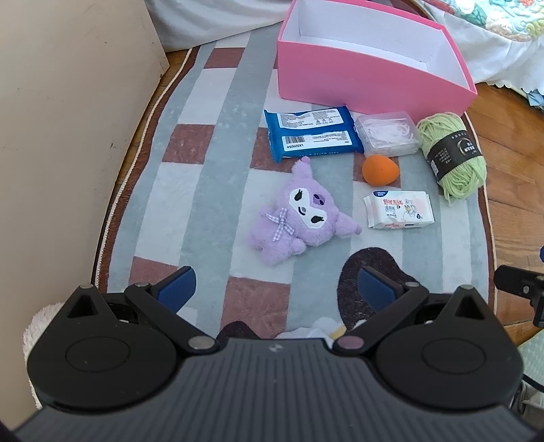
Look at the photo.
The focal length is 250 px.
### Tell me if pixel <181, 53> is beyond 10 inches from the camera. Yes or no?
Yes

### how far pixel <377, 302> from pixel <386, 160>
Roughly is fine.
Around 9 inches

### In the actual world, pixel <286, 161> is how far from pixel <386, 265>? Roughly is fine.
Around 7 inches

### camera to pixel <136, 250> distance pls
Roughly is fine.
Around 12 inches

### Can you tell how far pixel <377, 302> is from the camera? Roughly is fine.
Around 4 inches

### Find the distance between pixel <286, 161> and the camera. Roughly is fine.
Around 13 inches

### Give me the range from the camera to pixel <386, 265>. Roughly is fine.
Around 11 inches

